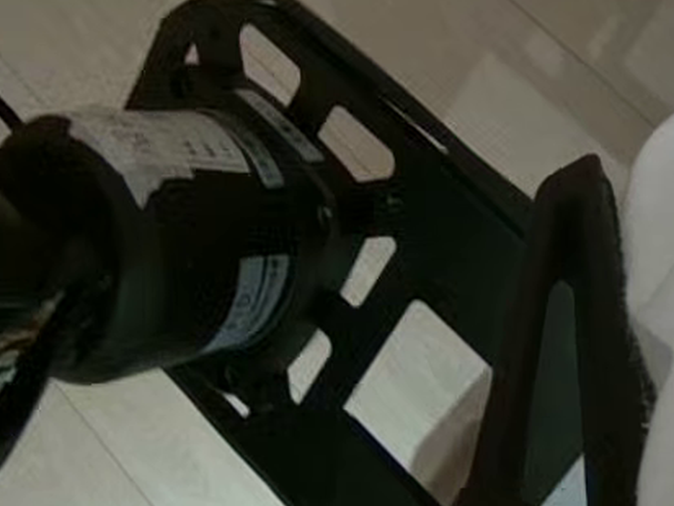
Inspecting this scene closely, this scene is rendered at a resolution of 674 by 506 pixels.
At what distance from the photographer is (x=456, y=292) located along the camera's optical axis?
407mm

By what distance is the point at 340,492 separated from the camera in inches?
16.97

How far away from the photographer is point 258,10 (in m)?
0.439

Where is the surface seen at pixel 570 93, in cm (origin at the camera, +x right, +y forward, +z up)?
(21.2, 93.3, 14.3)

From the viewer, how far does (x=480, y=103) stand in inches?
39.56

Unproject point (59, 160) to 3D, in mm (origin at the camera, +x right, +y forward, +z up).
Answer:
(-85, 361, 29)

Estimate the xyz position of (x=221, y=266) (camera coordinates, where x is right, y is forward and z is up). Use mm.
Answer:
(-38, 382, -5)

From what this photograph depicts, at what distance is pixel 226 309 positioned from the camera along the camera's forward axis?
0.390 meters

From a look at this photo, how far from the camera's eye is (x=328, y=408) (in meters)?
0.436

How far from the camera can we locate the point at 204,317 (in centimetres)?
38.2

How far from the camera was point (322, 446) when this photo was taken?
1.430ft

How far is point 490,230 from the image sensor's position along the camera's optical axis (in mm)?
394
